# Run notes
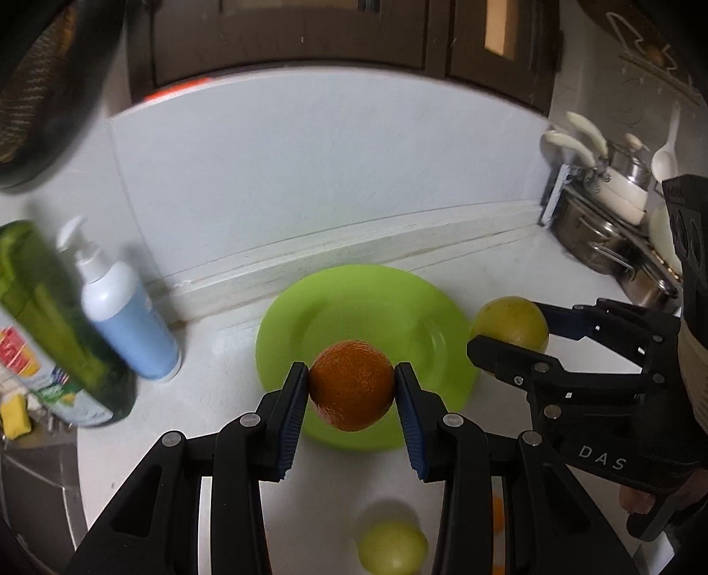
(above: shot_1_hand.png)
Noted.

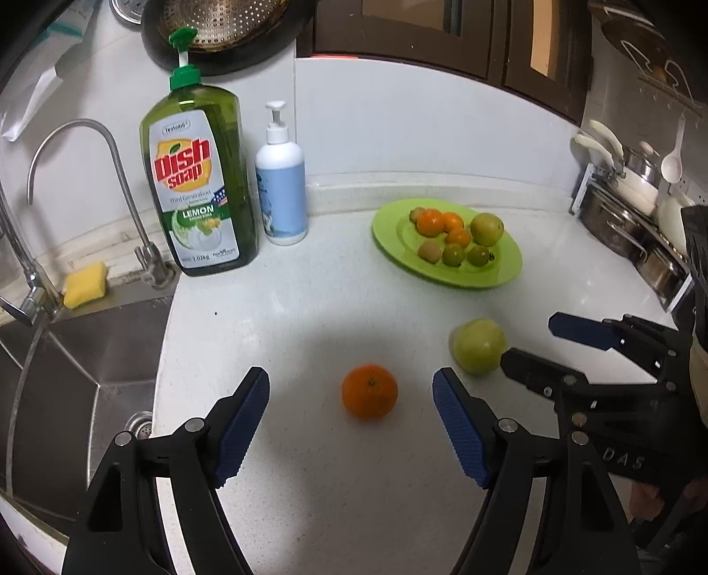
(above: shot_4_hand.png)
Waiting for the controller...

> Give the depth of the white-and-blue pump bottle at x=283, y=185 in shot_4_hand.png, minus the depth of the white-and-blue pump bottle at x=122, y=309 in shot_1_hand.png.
0.130 m.
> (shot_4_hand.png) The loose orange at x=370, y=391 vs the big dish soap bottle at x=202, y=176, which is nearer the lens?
The loose orange.
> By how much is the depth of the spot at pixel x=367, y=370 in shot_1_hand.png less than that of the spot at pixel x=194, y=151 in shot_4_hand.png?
0.094 m.
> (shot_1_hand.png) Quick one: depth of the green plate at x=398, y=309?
0.306 m.
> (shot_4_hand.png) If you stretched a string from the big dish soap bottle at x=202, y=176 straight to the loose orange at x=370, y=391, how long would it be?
0.247 m.
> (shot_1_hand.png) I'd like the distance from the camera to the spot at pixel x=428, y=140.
0.284 m.
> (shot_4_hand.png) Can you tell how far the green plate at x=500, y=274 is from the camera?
0.307 m.
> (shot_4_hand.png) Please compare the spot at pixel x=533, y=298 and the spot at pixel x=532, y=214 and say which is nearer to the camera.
The spot at pixel x=533, y=298.
